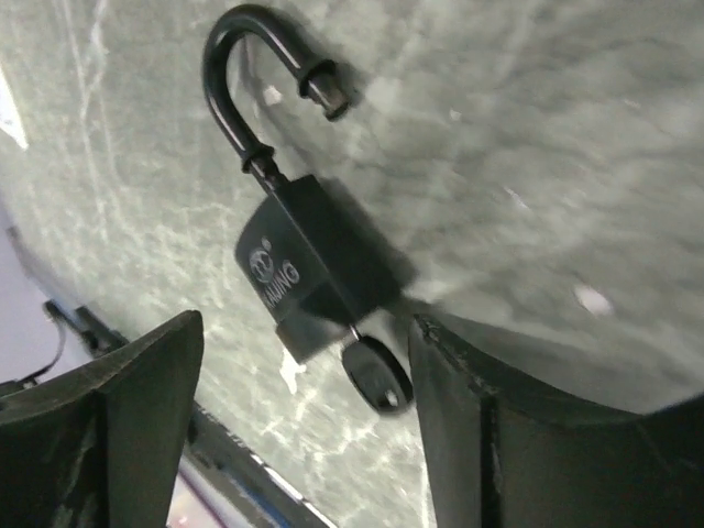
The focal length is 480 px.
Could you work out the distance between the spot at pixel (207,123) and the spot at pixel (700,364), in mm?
174 mm
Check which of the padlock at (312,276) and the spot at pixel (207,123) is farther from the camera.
the spot at pixel (207,123)
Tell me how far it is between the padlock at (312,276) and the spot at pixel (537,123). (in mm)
72 mm
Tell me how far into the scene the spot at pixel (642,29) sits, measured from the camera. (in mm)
86 mm
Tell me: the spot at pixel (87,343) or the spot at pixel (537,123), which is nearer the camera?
the spot at pixel (537,123)
